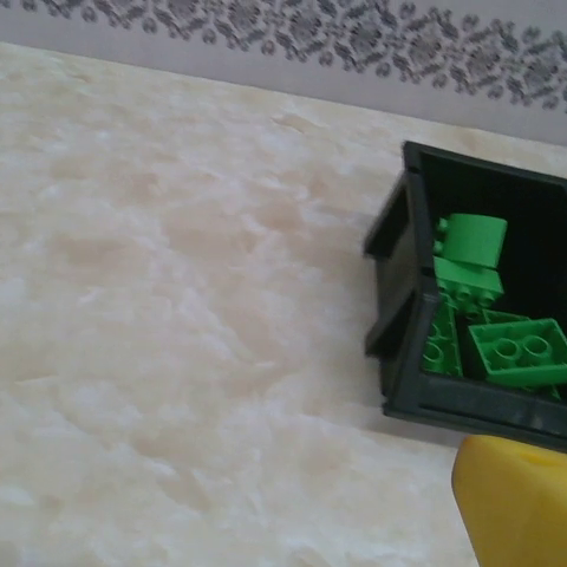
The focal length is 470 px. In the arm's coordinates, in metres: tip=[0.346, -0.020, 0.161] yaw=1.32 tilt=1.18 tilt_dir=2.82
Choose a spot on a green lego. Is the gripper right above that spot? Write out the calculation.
Green lego: pixel (522, 353)
Going straight down, the gripper lands: below the image
Error right in the image ≈ 0.189 m
Error up in the image ≈ 0.107 m
Image right, in the arm's axes = (cos(yaw), sin(yaw)) = (cos(1.32), sin(1.32)) = (0.248, 0.969)
Image up, in the arm's axes = (-sin(yaw), cos(yaw)) = (-0.969, 0.248)
Move = error right * image right + error up * image up = 0.189 * (0.248, 0.969) + 0.107 * (-0.969, 0.248) = (-0.057, 0.210) m
New position = tip + move = (0.346, -0.020) + (-0.057, 0.210) = (0.289, 0.190) m
Distance to move = sqrt((-0.057)^2 + 0.210^2) = 0.218 m
Lined up (within 0.02 m)? 0.218 >= 0.02, so no
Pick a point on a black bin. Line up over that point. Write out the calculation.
Black bin: pixel (551, 268)
Going straight down, the gripper lands: below the image
Error right in the image ≈ 0.235 m
Error up in the image ≈ 0.173 m
Image right, in the arm's axes = (cos(yaw), sin(yaw)) = (cos(1.32), sin(1.32)) = (0.248, 0.969)
Image up, in the arm's axes = (-sin(yaw), cos(yaw)) = (-0.969, 0.248)
Move = error right * image right + error up * image up = 0.235 * (0.248, 0.969) + 0.173 * (-0.969, 0.248) = (-0.109, 0.271) m
New position = tip + move = (0.346, -0.020) + (-0.109, 0.271) = (0.237, 0.251) m
Distance to move = sqrt((-0.109)^2 + 0.271^2) = 0.292 m
Lined up before moving (within 0.02 m)? 0.292 >= 0.02, so no
